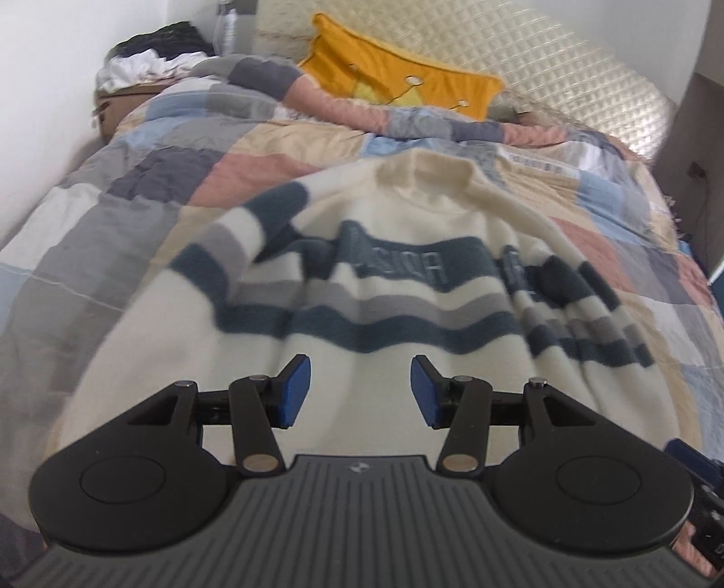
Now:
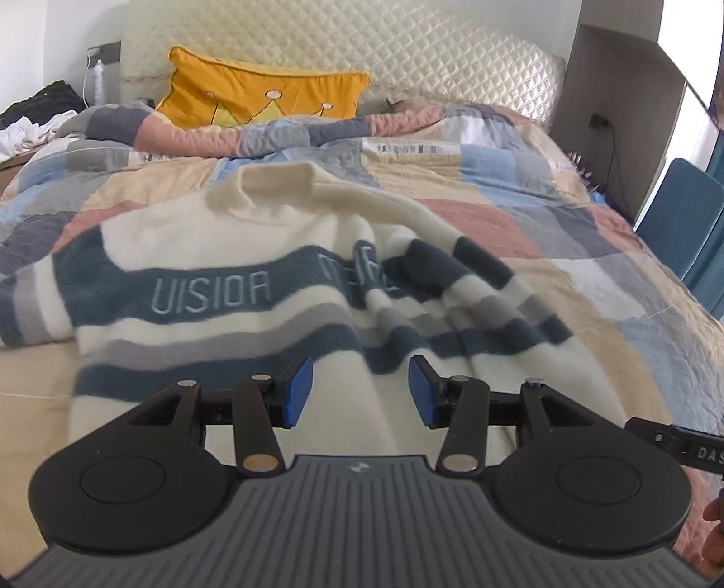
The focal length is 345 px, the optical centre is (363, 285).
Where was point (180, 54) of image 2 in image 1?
[324, 22]
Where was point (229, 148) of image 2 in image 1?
[377, 125]
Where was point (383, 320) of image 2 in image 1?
[528, 317]
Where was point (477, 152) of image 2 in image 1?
[592, 180]
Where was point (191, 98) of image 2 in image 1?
[333, 66]
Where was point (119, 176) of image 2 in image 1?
[266, 127]
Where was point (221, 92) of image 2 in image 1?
[363, 67]
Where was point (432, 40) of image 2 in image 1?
[563, 60]
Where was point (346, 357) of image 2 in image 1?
[514, 340]
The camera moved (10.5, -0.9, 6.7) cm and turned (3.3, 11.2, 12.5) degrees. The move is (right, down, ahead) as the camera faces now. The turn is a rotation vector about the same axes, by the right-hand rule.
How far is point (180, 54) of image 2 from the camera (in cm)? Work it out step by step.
Match in image 1: (324, 22)
Lens distortion: too large to triangulate
Estimated depth: about 75.4 cm
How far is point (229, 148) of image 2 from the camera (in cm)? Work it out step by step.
Match in image 1: (377, 125)
Lens distortion: too large to triangulate
Estimated depth: about 66.5 cm
